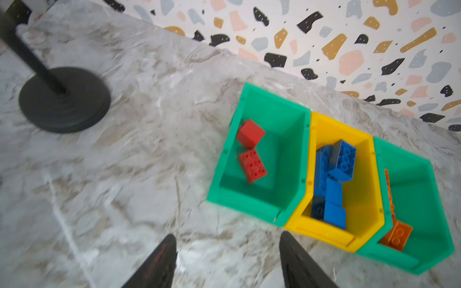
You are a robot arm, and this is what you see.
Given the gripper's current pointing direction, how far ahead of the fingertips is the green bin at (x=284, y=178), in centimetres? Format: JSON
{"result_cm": 15.3}

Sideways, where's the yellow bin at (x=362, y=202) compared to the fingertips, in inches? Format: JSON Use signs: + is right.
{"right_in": 8.4}

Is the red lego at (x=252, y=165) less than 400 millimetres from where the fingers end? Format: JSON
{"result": true}

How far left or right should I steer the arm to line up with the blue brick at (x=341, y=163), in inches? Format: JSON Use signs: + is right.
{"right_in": 7.7}

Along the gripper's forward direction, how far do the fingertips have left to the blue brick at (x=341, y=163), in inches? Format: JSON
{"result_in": 6.9}

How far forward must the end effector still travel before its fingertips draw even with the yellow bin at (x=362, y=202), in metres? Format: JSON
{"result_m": 0.129}

